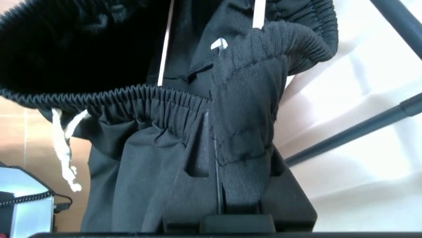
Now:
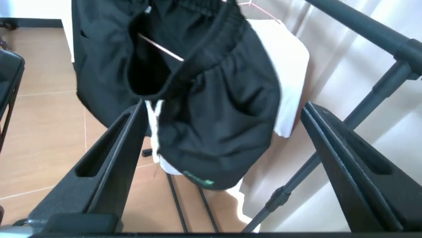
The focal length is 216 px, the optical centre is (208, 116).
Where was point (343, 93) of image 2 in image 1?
[331, 90]
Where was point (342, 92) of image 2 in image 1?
[331, 90]
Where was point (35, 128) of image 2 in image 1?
out of view
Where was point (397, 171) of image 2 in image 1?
on the gripper
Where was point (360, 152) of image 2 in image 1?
on the gripper
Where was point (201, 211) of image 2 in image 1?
hidden
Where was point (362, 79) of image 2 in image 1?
[354, 82]
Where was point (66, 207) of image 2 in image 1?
on the gripper
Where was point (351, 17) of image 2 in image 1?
[408, 24]
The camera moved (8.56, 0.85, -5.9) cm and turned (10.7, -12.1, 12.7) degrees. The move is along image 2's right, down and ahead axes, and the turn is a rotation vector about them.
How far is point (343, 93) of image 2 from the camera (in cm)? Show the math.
Match in image 1: (331, 90)
Lens distortion: small
With the camera's turn undone = (331, 90) rotated by (-10.7, 12.1, -12.7) degrees = (391, 94)
Shift in x = 391 - 343 = 48 px
Pixels from centre = 391 - 208 = 183 px
Depth = (focal length · move right - pixels from centre · move ahead) / shift = (216 · 8.56 - 183 · (-5.9)) / 48 = (1848.96 - (-1079.7)) / 48 = 2928.66 / 48 = 61.0 cm
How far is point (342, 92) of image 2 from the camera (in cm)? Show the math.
Match in image 1: (331, 90)
Lens distortion: small
With the camera's turn undone = (331, 90) rotated by (-10.7, 12.1, -12.7) degrees = (391, 94)
Shift in x = 391 - 342 = 49 px
Pixels from centre = 391 - 208 = 183 px
Depth = (focal length · move right - pixels from centre · move ahead) / shift = (216 · 8.56 - 183 · (-5.9)) / 49 = (1848.96 - (-1079.7)) / 49 = 2928.66 / 49 = 59.8 cm
